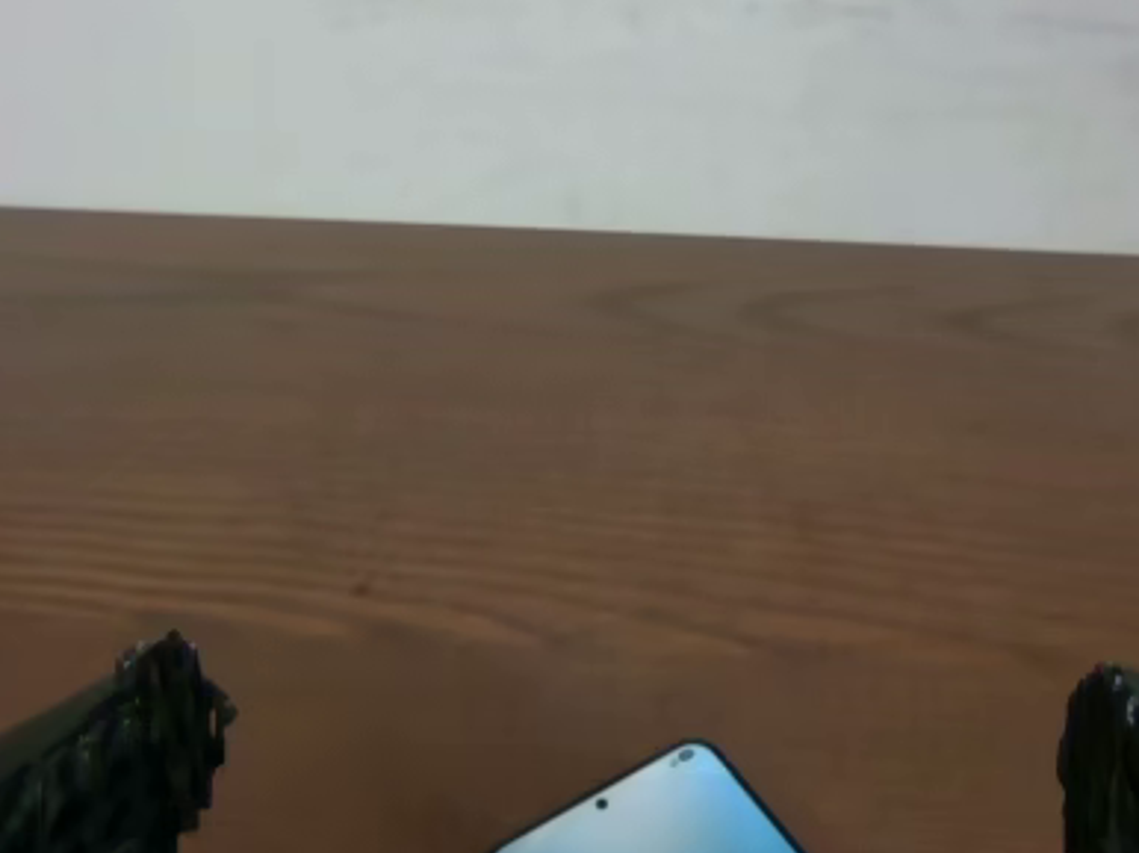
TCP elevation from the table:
167 millimetres
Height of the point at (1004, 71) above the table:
112 millimetres
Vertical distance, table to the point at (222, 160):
38 millimetres
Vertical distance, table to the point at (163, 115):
65 millimetres
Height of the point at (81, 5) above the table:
129 millimetres
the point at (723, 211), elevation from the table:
16 millimetres
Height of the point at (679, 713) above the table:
0 millimetres
